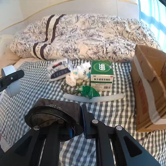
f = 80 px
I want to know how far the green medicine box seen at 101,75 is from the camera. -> Maybe 24.2 cm.
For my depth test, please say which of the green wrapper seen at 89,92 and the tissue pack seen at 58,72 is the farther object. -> I'd go with the tissue pack.
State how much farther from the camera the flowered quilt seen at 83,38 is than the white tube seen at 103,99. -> Something like 20.6 cm.
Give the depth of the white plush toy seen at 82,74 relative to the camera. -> Close to 30.4 cm.
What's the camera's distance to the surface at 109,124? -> Around 20.1 cm.
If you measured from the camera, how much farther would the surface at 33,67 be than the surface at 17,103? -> About 19.1 cm.
